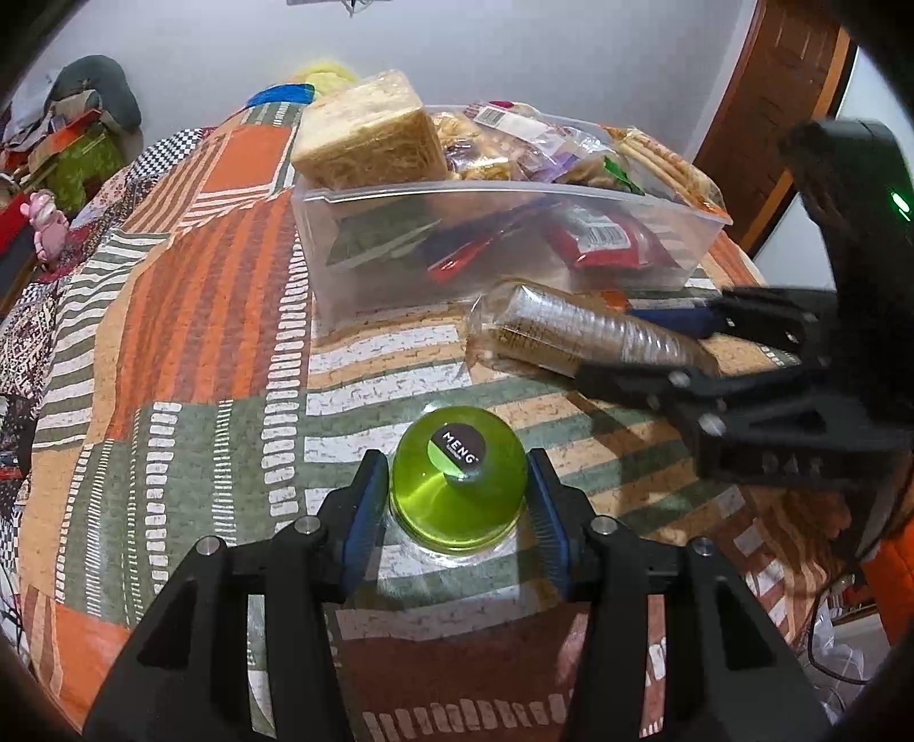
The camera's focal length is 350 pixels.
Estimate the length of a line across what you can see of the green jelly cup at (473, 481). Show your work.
Actual span ≈ 4.2 cm
Edges: (391, 474), (526, 486)
Span in pixels = √((526 − 391)² + (486 − 474)²) = 136 px
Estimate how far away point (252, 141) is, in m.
0.406
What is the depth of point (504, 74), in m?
1.139
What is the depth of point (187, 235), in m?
0.222
